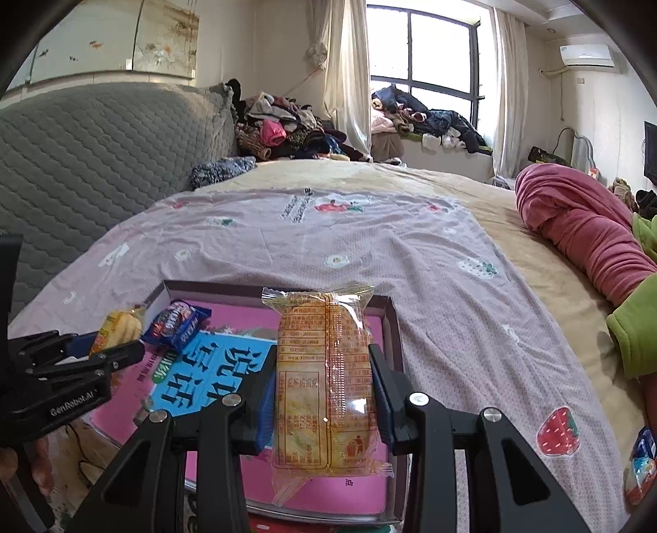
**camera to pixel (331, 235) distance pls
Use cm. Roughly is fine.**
44 centimetres

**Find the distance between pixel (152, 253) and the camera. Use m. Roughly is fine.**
0.41 metres

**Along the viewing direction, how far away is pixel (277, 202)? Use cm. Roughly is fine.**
62 centimetres

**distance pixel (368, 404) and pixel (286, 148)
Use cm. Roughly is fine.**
171 centimetres

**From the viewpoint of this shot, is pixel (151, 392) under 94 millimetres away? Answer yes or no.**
no

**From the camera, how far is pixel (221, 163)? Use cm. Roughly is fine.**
104 centimetres

